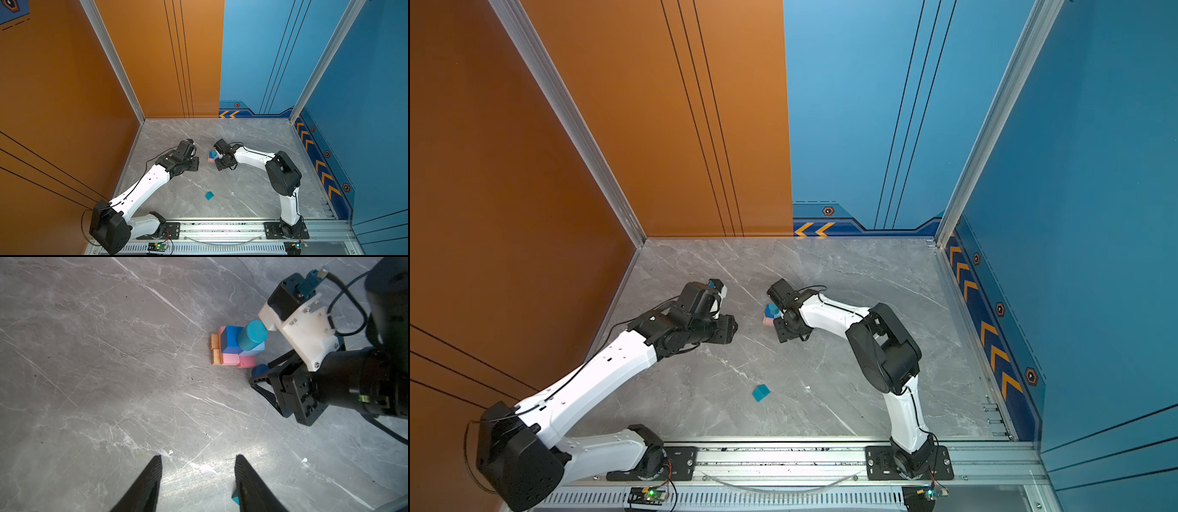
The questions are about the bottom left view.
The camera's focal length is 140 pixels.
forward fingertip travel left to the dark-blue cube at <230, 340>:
5.9 in
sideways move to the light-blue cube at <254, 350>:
right: 3.4 in
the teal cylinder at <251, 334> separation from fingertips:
6.1 in
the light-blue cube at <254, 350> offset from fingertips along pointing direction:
5.8 in
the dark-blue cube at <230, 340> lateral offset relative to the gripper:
right: 1.9 in
